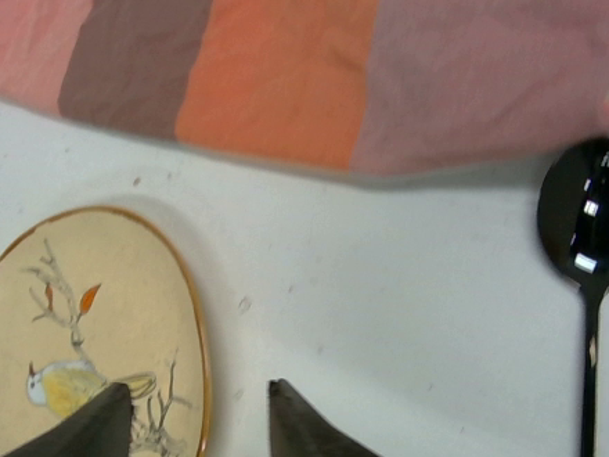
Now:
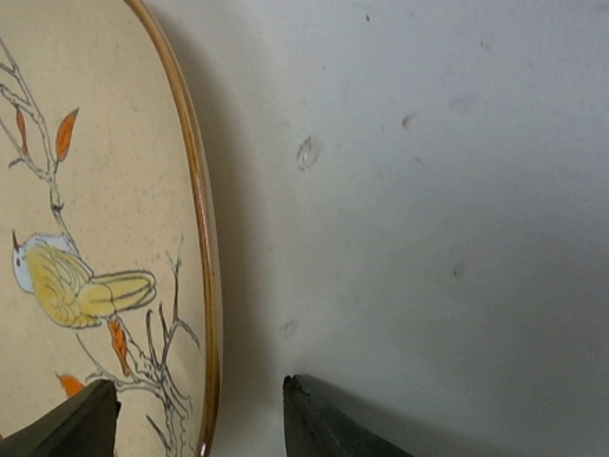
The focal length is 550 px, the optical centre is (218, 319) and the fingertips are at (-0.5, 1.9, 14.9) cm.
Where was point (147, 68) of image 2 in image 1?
[160, 261]
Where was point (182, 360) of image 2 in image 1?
[176, 420]
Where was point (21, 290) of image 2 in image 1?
[32, 404]
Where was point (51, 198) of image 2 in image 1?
[72, 337]
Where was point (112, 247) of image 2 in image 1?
[123, 362]
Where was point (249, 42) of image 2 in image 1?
[211, 253]
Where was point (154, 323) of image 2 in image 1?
[153, 404]
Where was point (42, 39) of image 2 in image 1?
[79, 246]
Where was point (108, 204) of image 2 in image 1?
[121, 337]
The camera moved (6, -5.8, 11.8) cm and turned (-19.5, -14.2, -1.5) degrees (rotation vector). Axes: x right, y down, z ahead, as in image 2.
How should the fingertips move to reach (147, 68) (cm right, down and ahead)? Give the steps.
In image 1: (160, 261)
Lens distortion: small
Without the rotation = (160, 261) rotated by (19.5, 14.2, 1.5) degrees = (304, 55)
Parallax in x = 304 - 147 = 157 px
Pixels from centre = 304 - 218 = 86 px
Depth = (focal length * move right - pixels from centre * move ahead) / parallax = (550 * 6 - 86 * 11.8) / 157 = (3300 - 1014.8) / 157 = 2285.2 / 157 = 14.6 cm
Right of the camera = (x - centre x) * depth / focal length = (147 - 218) * 14.6 / 550 = -1.9 cm
Down from the camera = (y - centre y) * depth / focal length = (68 - 319) * 14.6 / 550 = -6.7 cm
From the fingertips = (right, down, depth) - fingertips = (-1.9, -6.7, 14.6) - (-0.5, 1.9, 14.9) = (-1.4, -8.6, -0.3) cm
Between the fingers? no
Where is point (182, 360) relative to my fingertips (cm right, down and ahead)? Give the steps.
In image 1: (176, 420)
Lens distortion: small
Without the rotation = (176, 420) rotated by (19.5, 14.2, 1.5) degrees = (314, 231)
Parallax in x = 314 - 182 = 132 px
Pixels from centre = 314 - 218 = 96 px
Depth = (focal length * move right - pixels from centre * move ahead) / parallax = (550 * 6 - 96 * 11.8) / 132 = (3300 - 1132.8) / 132 = 2167.2 / 132 = 16.4 cm
Right of the camera = (x - centre x) * depth / focal length = (182 - 218) * 16.4 / 550 = -1.1 cm
Down from the camera = (y - centre y) * depth / focal length = (360 - 319) * 16.4 / 550 = 1.2 cm
From the fingertips = (right, down, depth) - fingertips = (-1.1, 1.2, 16.4) - (-0.5, 1.9, 14.9) = (-0.6, -0.7, 1.5) cm
Between the fingers? maybe
